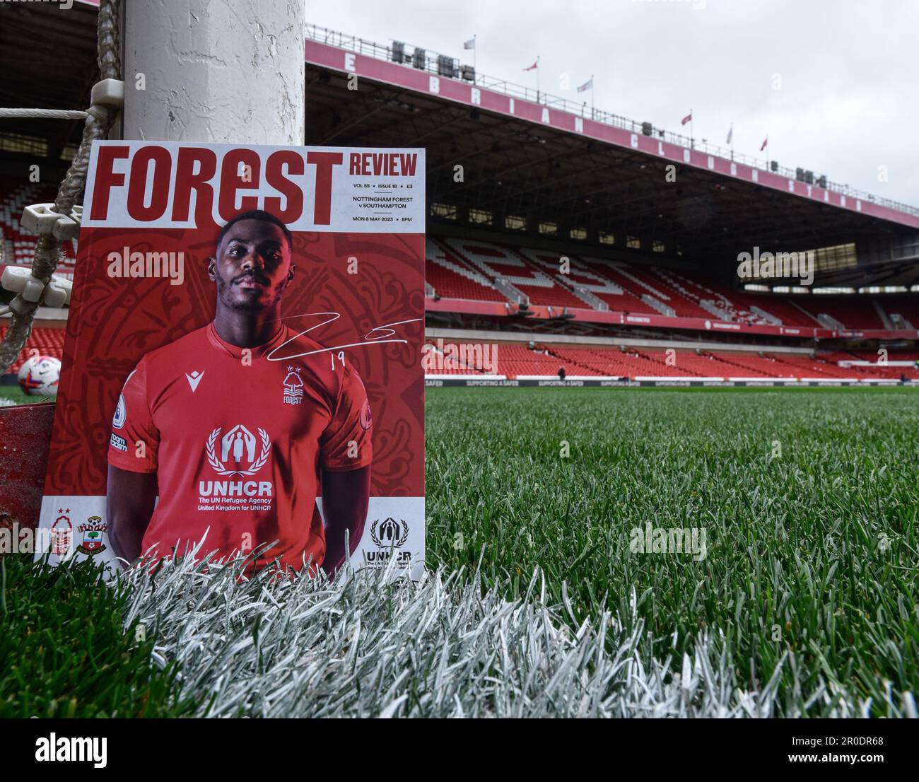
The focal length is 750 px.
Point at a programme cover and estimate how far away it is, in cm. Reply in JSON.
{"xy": [245, 358], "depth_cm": 37.9}
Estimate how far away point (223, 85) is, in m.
0.41
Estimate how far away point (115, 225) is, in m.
0.39
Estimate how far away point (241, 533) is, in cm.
36.8
